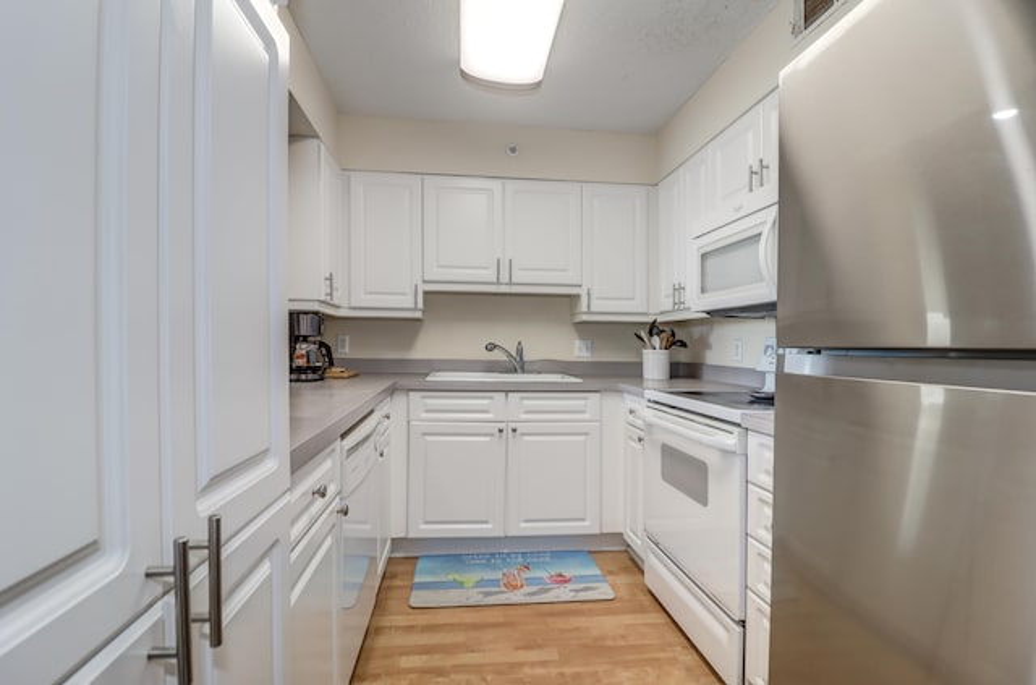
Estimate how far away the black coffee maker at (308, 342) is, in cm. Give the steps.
Edge pixels: (310, 311), (312, 381)
Physical size ≈ 34.3 cm
Size in the image = √((312 − 310)² + (381 − 311)²) = 70 px
Focal length ≈ 470 px
Distance from the camera = focal length × physical size ÷ size in the image = 470 × 34.3 ÷ 70 = 230.3 cm
